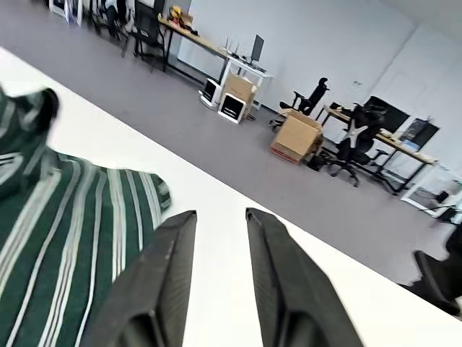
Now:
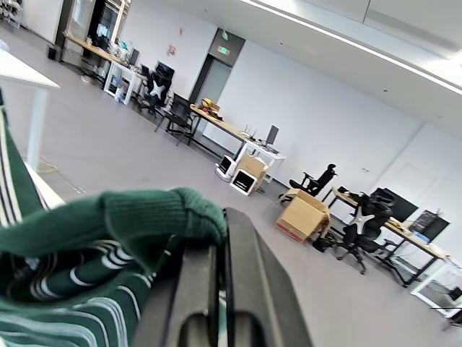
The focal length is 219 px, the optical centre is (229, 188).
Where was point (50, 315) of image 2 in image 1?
out of view
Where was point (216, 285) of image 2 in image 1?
on the gripper
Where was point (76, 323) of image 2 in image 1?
out of view
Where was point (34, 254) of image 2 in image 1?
out of view
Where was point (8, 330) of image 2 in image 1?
out of view
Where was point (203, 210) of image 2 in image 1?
moved
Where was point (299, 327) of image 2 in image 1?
on the gripper
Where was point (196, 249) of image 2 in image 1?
moved
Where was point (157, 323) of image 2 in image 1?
on the gripper
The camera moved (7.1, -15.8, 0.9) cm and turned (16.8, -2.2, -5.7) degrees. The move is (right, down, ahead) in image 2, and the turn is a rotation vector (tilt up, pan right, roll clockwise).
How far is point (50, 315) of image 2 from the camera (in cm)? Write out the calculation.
Same point in image 1: out of view, so can't triangulate
Estimated depth ≈ 10.5 cm
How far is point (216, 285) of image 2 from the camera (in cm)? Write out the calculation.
Same point in image 1: it moves with the camera, so can't triangulate
Estimated depth ≈ 6.6 cm
